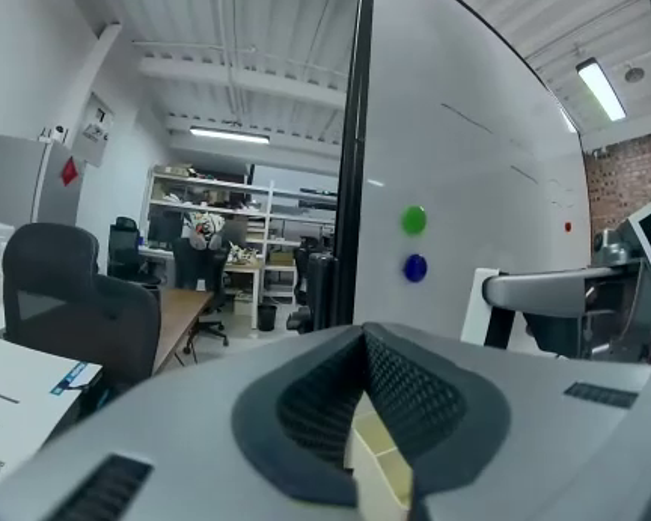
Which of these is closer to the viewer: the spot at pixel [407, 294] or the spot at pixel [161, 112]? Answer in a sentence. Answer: Weighing the spot at pixel [407, 294] against the spot at pixel [161, 112] for camera distance, the nearer is the spot at pixel [407, 294].
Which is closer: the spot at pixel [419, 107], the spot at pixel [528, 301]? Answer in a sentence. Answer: Comparing the spot at pixel [419, 107] and the spot at pixel [528, 301], the smaller distance from the camera belongs to the spot at pixel [528, 301].
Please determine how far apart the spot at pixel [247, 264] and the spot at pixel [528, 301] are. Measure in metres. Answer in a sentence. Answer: The spot at pixel [528, 301] lies at a distance from the spot at pixel [247, 264] of about 3.095 meters.
